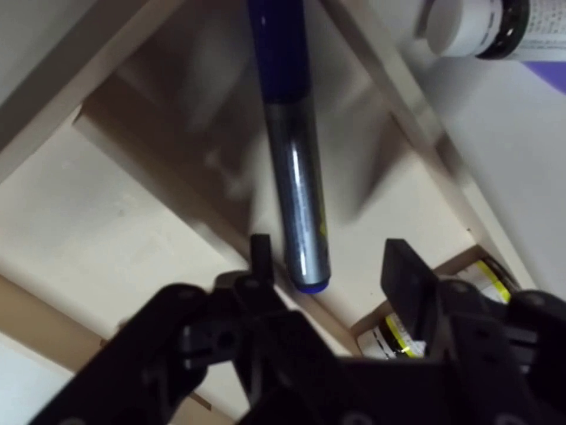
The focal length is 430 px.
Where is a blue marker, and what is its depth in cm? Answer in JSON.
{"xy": [300, 177], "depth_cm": 16.3}
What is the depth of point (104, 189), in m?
0.17
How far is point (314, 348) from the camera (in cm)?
9.1
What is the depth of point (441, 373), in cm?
9.2
